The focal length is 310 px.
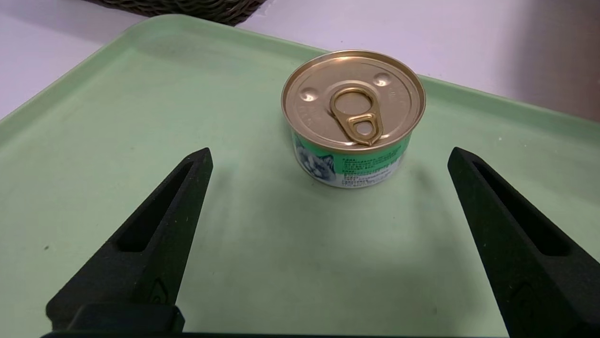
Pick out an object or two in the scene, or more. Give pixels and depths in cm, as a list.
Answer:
- tin (353,116): 13.6 cm

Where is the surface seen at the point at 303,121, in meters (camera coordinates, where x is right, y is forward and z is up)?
(0.002, 0.138, 0.021)

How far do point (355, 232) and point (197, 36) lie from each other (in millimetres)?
195

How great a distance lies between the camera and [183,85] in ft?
0.708

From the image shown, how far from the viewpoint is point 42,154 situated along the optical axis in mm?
193

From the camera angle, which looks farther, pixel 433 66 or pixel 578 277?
pixel 433 66

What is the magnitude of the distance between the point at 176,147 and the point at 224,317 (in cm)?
10.4

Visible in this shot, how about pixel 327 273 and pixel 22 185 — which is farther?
pixel 22 185

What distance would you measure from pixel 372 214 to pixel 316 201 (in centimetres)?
2.9

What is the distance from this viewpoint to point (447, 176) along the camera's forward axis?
165 mm

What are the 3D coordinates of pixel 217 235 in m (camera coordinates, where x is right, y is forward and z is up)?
(-0.042, 0.156, -0.034)

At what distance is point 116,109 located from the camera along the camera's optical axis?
0.676ft

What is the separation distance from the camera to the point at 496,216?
0.093 metres

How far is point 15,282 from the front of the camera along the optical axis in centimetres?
14.8

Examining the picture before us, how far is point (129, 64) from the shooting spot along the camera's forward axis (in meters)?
0.230

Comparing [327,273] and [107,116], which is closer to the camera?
[327,273]

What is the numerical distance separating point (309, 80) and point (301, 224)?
72mm

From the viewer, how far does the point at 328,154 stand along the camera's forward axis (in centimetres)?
13.5
